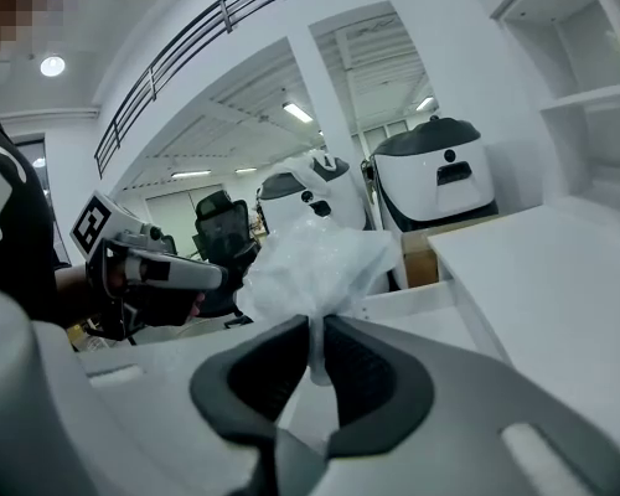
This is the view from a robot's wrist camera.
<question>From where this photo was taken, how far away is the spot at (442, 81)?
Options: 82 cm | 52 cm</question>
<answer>82 cm</answer>
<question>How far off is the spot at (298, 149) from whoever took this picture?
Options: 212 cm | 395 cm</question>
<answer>395 cm</answer>
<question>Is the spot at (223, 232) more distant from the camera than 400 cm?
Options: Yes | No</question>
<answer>No</answer>
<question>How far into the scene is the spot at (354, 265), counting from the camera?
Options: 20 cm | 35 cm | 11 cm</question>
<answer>11 cm</answer>
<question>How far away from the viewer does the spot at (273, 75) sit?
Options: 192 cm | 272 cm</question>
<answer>192 cm</answer>
